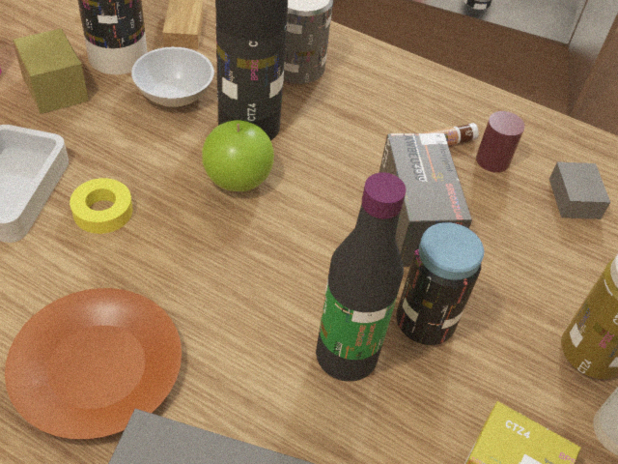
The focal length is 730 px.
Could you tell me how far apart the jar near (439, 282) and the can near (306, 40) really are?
40.1cm.
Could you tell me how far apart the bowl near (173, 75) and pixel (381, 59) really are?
28.4cm.
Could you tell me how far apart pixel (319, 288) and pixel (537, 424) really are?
24.5cm.
